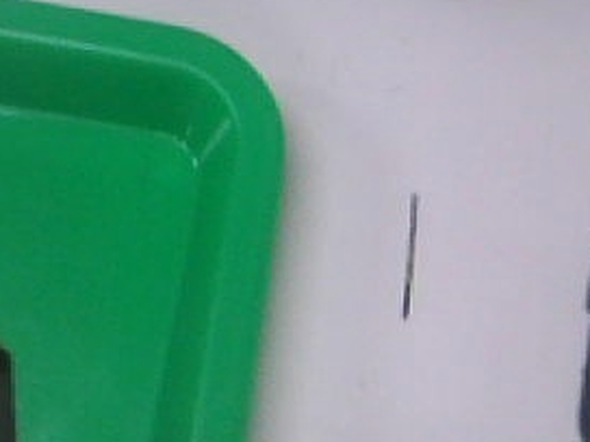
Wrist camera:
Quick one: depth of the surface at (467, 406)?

Estimated at 312 mm.

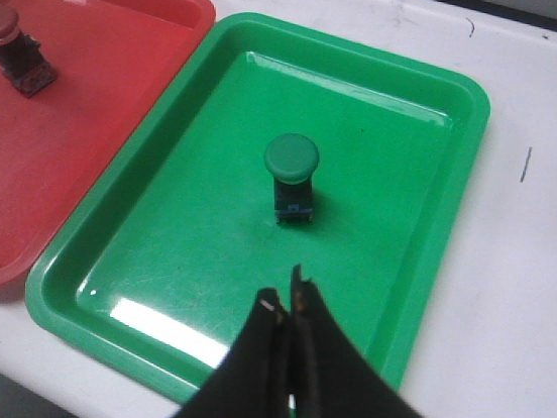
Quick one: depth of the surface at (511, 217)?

Estimated at 392 mm.

